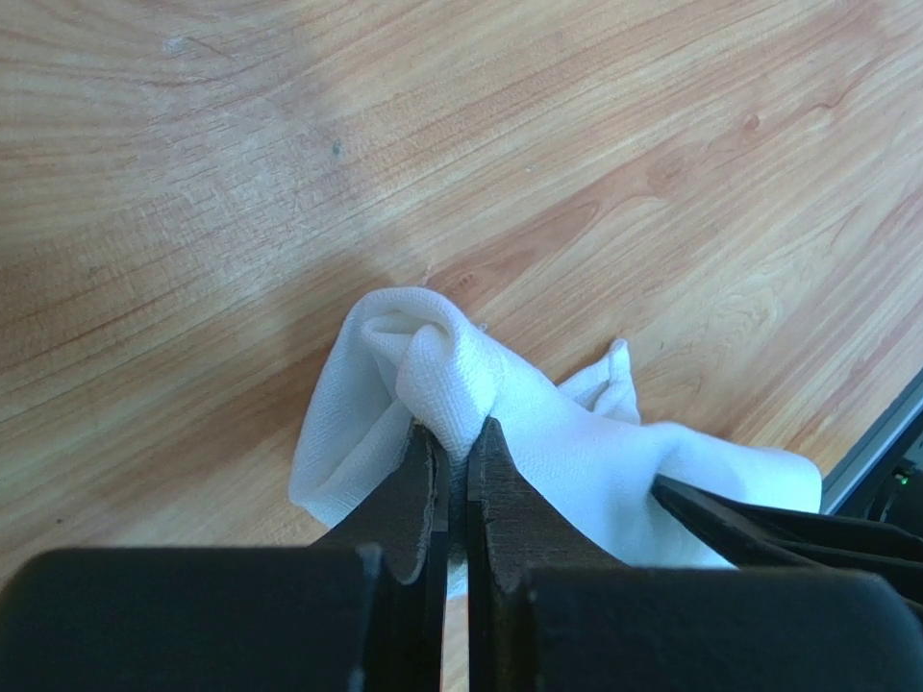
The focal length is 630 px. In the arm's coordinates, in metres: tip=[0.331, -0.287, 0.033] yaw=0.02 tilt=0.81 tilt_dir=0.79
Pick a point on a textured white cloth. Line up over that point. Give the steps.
Textured white cloth: at (418, 366)
Going straight down, the gripper lands at: (407, 398)
Offset right in the image ≈ -0.017 m
Offset up in the image ≈ 0.022 m
Image right, in the arm's axes = (cos(yaw), sin(yaw)) = (cos(0.02), sin(0.02)) = (1.000, 0.020)
Image up, in the arm's axes = (-sin(yaw), cos(yaw)) = (-0.020, 1.000)
Move = offset right × image right + offset up × image up = -0.017 × (1.000, 0.020) + 0.022 × (-0.020, 1.000) = (-0.017, 0.022) m
Goal = tip + move = (0.331, -0.287) + (-0.017, 0.022) = (0.314, -0.265) m
Length of the move = √((-0.017)² + 0.022²) = 0.028 m
Lined up before the move (within 0.02 m)? 0.028 ≥ 0.02, so no
